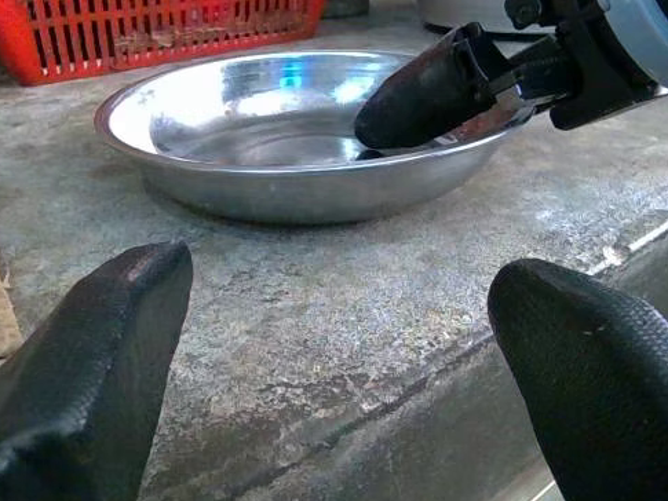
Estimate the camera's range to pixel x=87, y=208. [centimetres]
19.8

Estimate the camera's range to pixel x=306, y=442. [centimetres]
11.5

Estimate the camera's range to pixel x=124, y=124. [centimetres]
20.5

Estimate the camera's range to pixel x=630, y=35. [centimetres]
15.8

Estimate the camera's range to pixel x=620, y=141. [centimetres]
25.5

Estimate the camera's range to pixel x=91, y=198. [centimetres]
20.5

